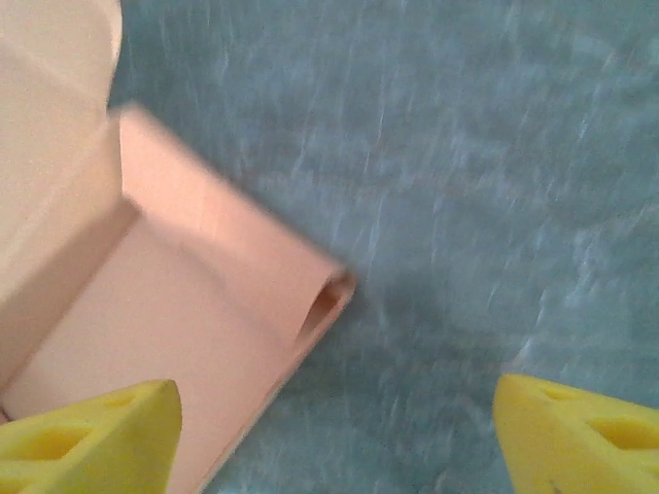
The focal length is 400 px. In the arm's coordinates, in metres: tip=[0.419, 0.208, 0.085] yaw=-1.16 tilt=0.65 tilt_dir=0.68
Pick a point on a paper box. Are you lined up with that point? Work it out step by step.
Paper box: pixel (142, 272)
Going straight down, the gripper lands at: (368, 361)
Error right in the picture ≈ -0.100 m
Error up in the picture ≈ 0.037 m
Picture right, in the arm's axes = (cos(yaw), sin(yaw)) = (cos(-1.16), sin(-1.16)) = (0.399, -0.917)
Picture up, in the arm's axes = (-sin(yaw), cos(yaw)) = (0.917, 0.399)
Move = error right * picture right + error up * picture up = -0.100 * (0.399, -0.917) + 0.037 * (0.917, 0.399) = (-0.006, 0.106) m
New position = tip + move = (0.419, 0.208) + (-0.006, 0.106) = (0.413, 0.314) m
Length of the move = sqrt((-0.006)^2 + 0.106^2) = 0.106 m
Lined up (within 0.02 m)? 0.106 >= 0.02, so no
